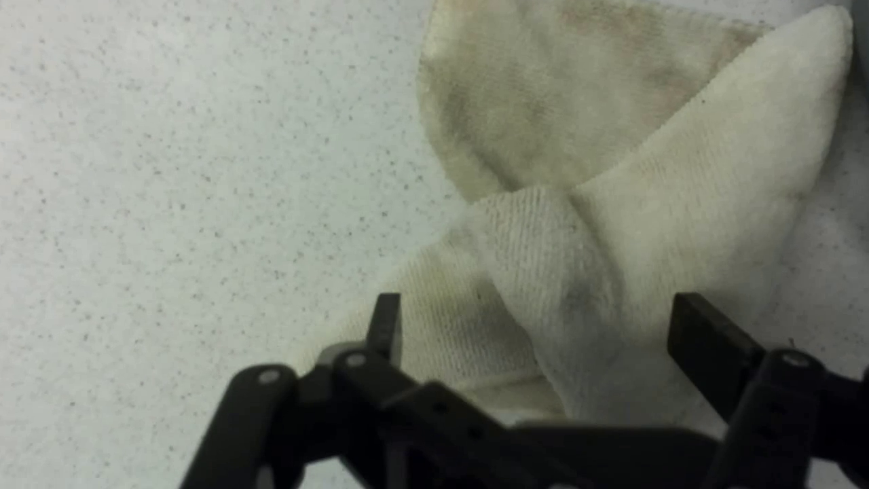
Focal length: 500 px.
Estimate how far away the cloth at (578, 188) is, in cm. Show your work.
Physical span ≈ 13.1 cm
Opposite edges: (425, 126), (773, 267)
Span in pixels = √((773 - 425)² + (267 - 126)²) = 375 px
Distance = focal length · physical span / span in pixels = 500 · 13.1 / 375 = 17.5 cm
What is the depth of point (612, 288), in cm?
17.1
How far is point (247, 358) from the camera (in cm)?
22.5
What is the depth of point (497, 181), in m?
0.187
